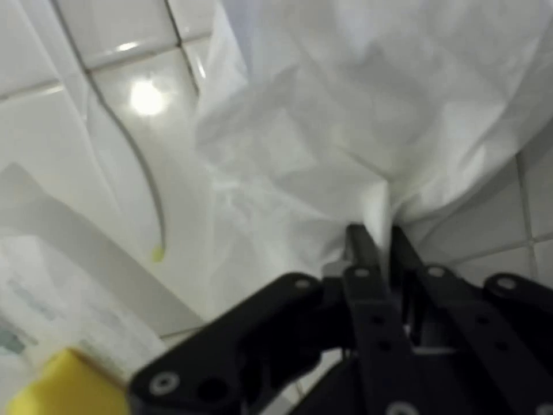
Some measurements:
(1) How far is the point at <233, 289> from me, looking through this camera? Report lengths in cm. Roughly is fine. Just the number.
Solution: 18
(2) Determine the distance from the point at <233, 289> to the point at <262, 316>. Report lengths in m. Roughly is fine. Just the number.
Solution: 0.08
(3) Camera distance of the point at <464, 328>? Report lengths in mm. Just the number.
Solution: 92
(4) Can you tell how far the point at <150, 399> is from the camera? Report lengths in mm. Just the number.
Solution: 81
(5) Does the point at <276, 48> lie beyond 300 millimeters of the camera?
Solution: Nope.
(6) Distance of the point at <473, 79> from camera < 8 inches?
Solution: Yep.
